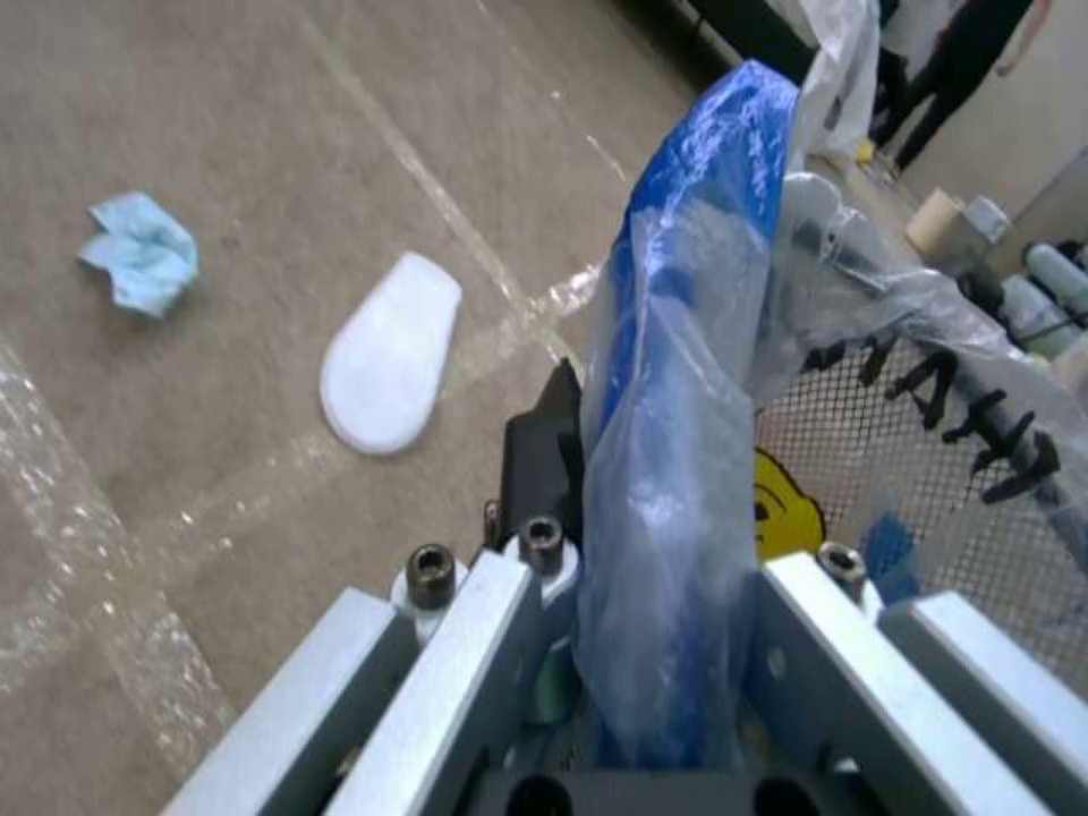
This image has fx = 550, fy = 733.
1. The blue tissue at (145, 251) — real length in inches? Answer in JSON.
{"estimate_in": 4.2}
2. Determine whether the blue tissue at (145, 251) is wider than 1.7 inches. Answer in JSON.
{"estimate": true}
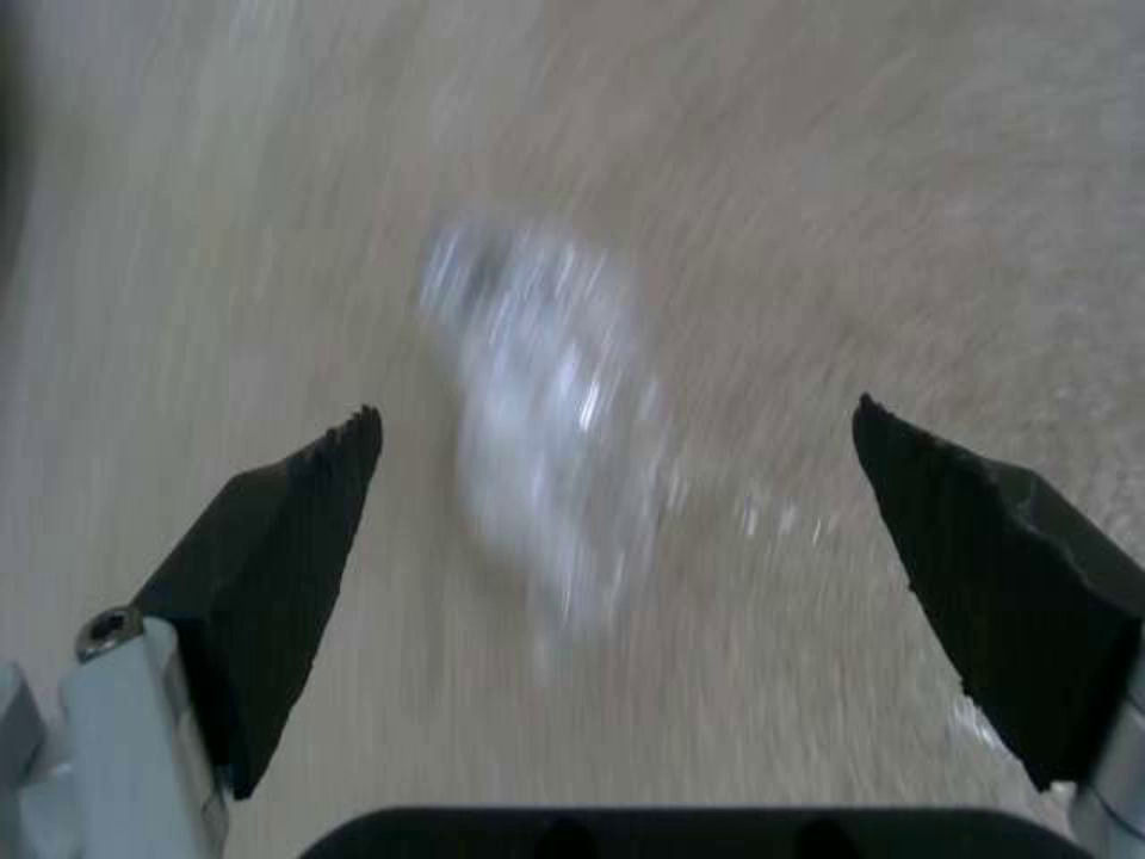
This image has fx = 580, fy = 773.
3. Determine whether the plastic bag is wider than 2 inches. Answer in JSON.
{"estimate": true}
